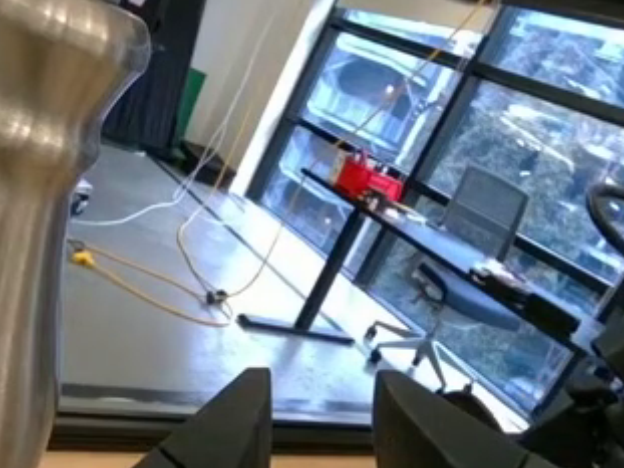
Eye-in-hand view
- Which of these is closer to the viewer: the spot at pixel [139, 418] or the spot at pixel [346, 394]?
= spot at pixel [139, 418]
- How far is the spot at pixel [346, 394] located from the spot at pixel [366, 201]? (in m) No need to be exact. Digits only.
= 0.9
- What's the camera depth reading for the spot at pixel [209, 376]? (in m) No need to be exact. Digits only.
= 2.4
